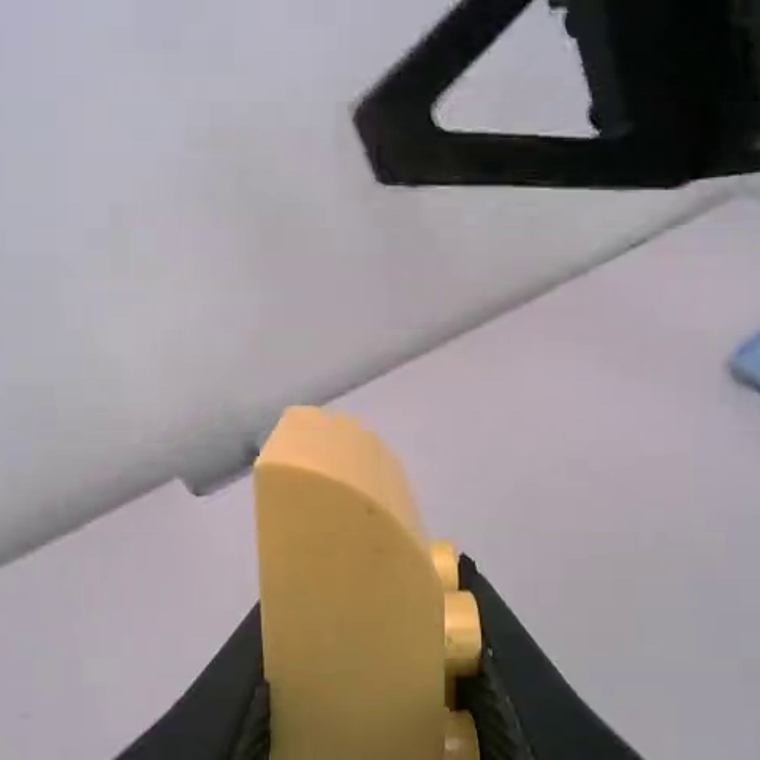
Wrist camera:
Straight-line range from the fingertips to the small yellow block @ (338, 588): 0.034 m.
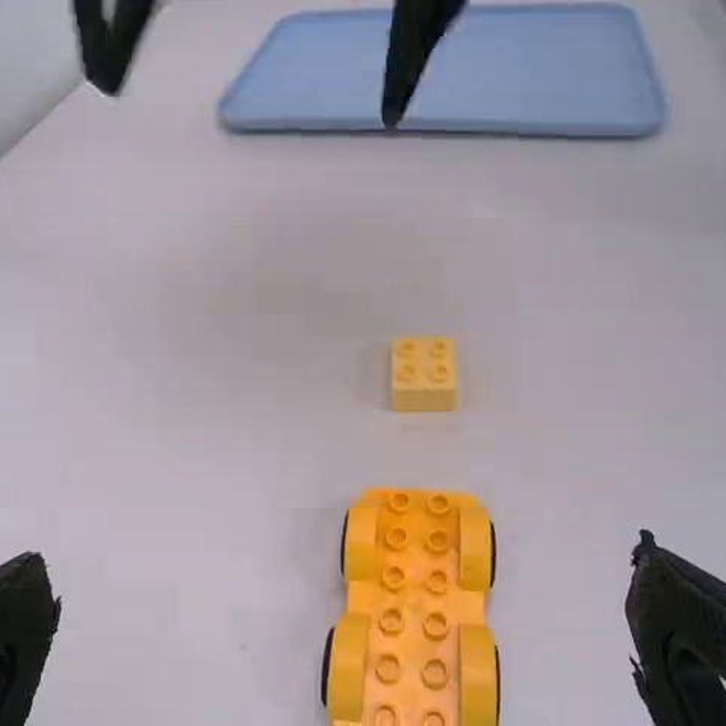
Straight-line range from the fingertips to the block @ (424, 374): 0.209 m.
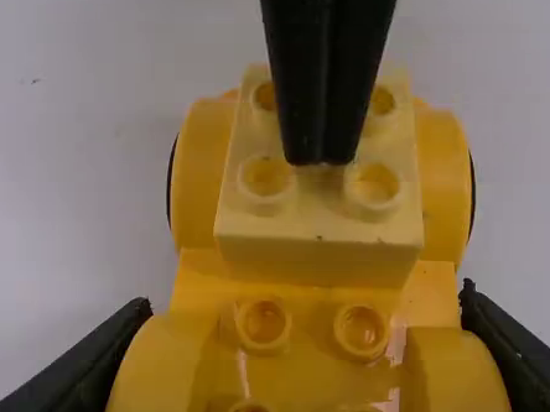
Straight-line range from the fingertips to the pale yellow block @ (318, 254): 0.028 m.
